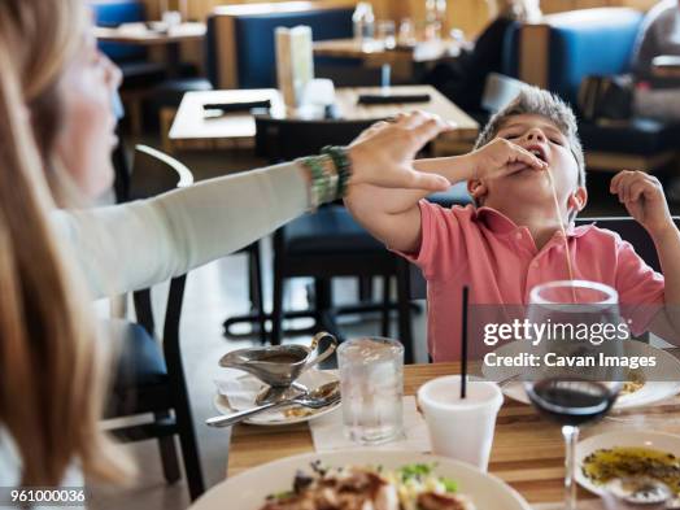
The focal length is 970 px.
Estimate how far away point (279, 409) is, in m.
1.299
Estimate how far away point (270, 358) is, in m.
1.355
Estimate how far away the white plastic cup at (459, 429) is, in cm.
109.4
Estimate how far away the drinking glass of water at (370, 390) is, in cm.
122.9
